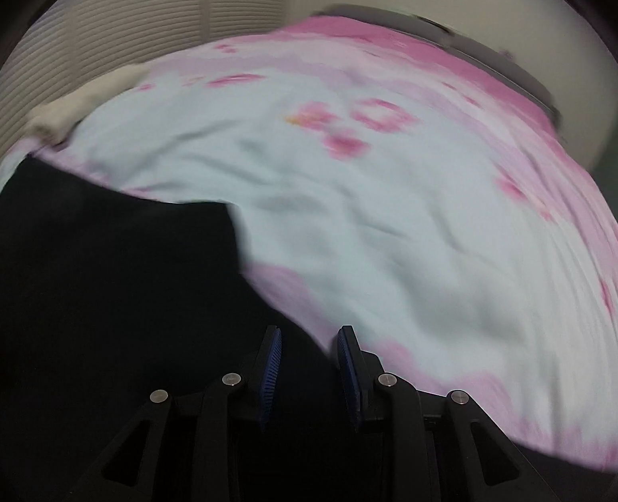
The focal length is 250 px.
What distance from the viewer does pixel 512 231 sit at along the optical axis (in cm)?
15.1

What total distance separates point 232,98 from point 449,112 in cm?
29.0

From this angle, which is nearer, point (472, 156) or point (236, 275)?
point (236, 275)

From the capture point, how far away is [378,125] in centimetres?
20.3

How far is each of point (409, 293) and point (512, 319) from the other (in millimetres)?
85

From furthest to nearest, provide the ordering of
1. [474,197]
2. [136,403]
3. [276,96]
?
[276,96], [474,197], [136,403]

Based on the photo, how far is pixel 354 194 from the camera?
165mm

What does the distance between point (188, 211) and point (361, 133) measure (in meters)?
0.158

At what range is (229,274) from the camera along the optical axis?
4.97 inches

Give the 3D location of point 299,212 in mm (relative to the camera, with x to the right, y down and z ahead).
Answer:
(-6, -25, 158)

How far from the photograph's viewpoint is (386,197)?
0.163m

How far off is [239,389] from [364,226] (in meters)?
0.119

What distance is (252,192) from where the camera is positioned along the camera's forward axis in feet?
0.549

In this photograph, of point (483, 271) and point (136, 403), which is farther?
point (483, 271)

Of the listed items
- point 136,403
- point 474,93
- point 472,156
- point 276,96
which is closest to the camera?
point 136,403

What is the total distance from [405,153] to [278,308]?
0.525ft

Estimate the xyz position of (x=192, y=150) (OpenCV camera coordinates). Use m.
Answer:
(-0.106, -0.094, 0.193)

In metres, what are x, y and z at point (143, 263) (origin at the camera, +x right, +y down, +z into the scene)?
(-0.097, 0.006, 0.120)

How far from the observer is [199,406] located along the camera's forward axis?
0.064m

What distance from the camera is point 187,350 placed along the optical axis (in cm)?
10.1

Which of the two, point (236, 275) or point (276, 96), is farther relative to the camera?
point (276, 96)

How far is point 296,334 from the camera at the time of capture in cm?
11.3

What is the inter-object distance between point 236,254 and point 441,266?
0.406 ft
